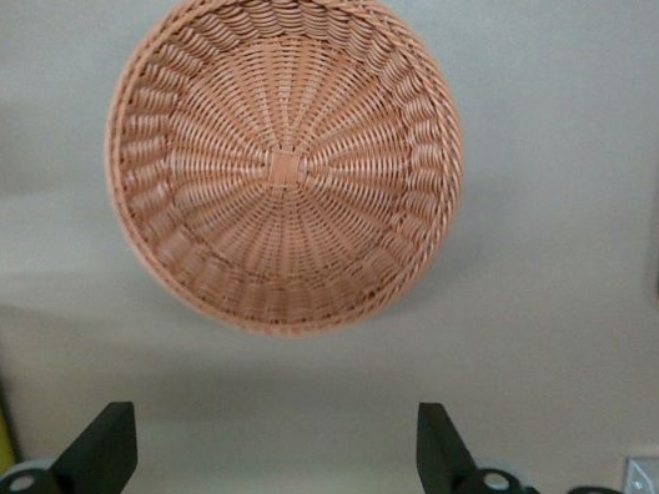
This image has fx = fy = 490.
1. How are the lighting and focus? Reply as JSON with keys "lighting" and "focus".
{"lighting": "soft, with faint shadows", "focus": "slightly soft"}
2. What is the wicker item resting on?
A plain pale grey surface
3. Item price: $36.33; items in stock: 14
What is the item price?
$36.33
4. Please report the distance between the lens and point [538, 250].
0.475m
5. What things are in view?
Round wicker basket, black gripper fingers, pale surface, partial yellow object, partial clear or grey object
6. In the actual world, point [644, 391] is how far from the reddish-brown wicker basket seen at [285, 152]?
0.453m
